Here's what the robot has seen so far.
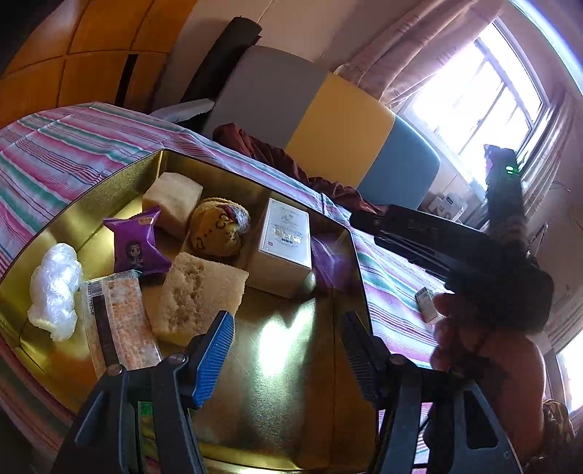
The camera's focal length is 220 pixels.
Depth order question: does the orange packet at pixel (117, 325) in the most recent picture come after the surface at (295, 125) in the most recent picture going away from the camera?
no
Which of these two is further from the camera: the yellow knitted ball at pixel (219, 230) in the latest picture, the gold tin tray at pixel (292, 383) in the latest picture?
The yellow knitted ball, by depth.
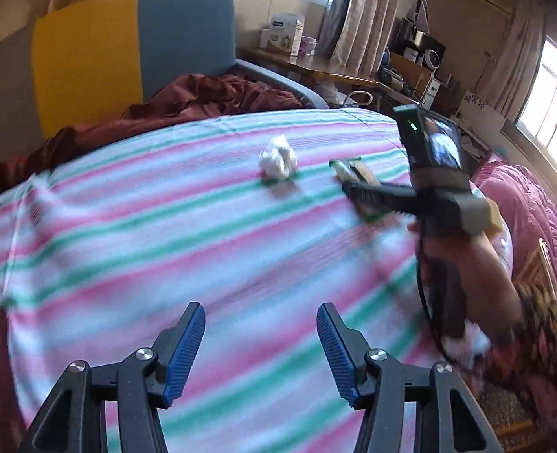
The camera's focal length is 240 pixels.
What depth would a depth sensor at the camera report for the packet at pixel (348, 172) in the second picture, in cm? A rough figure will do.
31 cm.
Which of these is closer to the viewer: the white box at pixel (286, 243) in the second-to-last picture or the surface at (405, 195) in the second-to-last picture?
Pretty sure it's the white box at pixel (286, 243) in the second-to-last picture.
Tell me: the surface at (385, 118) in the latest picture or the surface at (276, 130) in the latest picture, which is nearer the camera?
Looks like the surface at (276, 130) in the latest picture.
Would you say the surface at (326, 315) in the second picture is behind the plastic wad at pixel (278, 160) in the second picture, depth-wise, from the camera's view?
no
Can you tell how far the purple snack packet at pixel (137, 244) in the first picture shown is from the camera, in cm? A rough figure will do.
Close to 15 cm.
